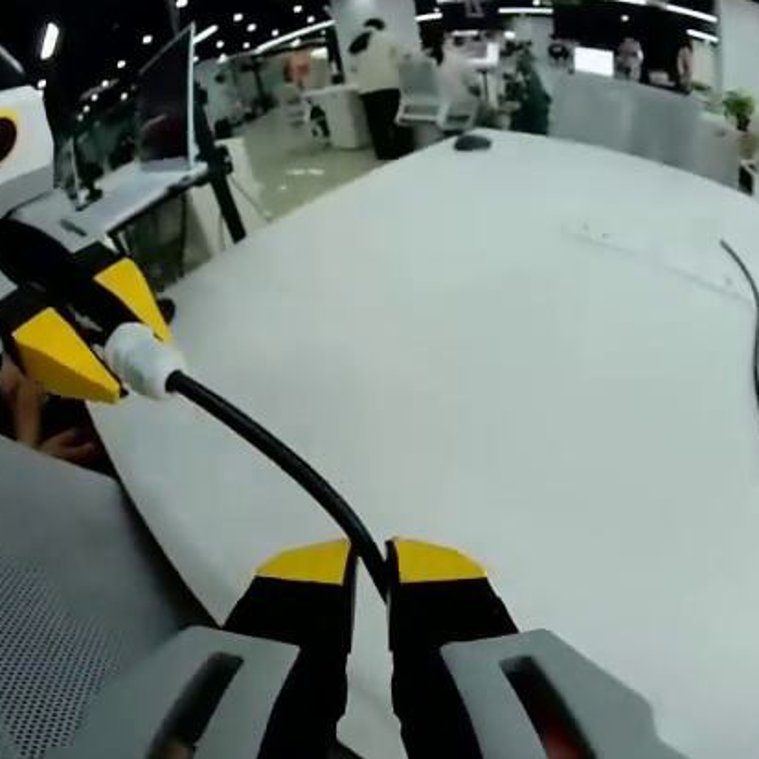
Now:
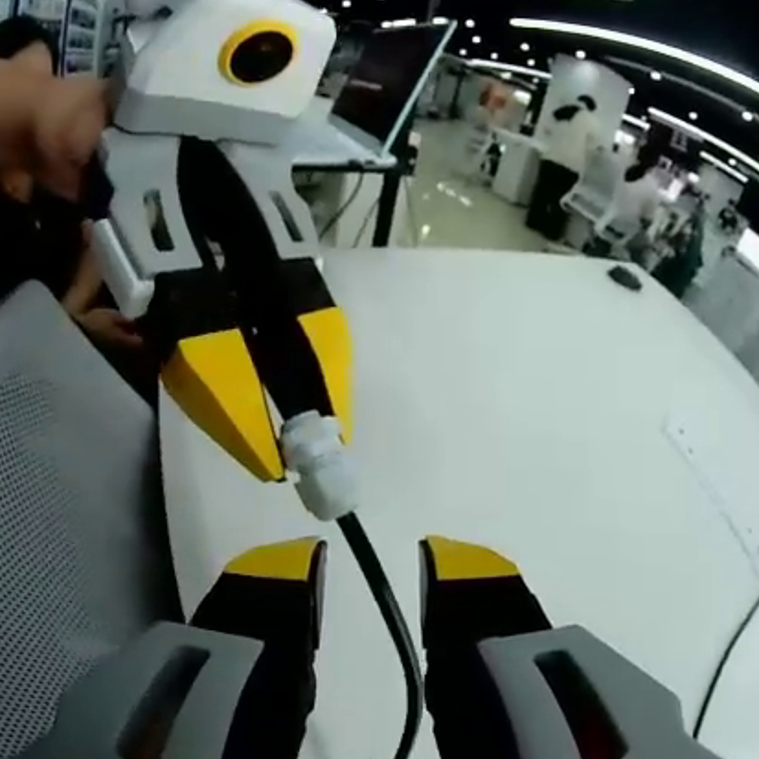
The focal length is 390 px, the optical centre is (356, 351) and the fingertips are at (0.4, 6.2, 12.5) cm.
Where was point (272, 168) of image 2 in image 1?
[52, 206]
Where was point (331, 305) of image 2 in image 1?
[119, 260]
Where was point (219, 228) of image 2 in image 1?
[28, 265]
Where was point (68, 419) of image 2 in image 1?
[47, 516]
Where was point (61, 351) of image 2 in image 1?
[15, 466]
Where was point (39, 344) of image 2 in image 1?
out of view
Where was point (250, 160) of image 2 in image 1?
[35, 212]
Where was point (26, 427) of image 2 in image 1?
[16, 536]
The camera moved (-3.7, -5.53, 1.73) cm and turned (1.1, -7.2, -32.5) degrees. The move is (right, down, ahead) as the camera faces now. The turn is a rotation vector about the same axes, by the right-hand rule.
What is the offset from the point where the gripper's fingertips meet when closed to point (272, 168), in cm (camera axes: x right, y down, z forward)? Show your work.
Same point in image 1: (52, 206)
Lens distortion: too large to triangulate
Depth: about 13.7 cm
Right of the camera: about -3.2 cm
Down from the camera: about -7.1 cm
Offset = (right, down, depth) - fingertips = (-3.2, -7.1, 13.7) - (0.4, 6.2, 12.5) = (-3.6, -13.3, 1.2) cm
Between the fingers? no
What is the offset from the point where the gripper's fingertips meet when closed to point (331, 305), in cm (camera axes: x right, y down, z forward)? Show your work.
Same point in image 1: (119, 260)
Lens distortion: too large to triangulate
Depth: about 13.1 cm
Right of the camera = (x - centre x) * depth / focal length = (331 - 356) * 13.1 / 390 = -0.8 cm
Down from the camera = (y - centre y) * depth / focal length = (305 - 351) * 13.1 / 390 = -1.5 cm
Offset = (right, down, depth) - fingertips = (-0.8, -1.5, 13.1) - (0.4, 6.2, 12.5) = (-1.2, -7.7, 0.6) cm
Between the fingers? no
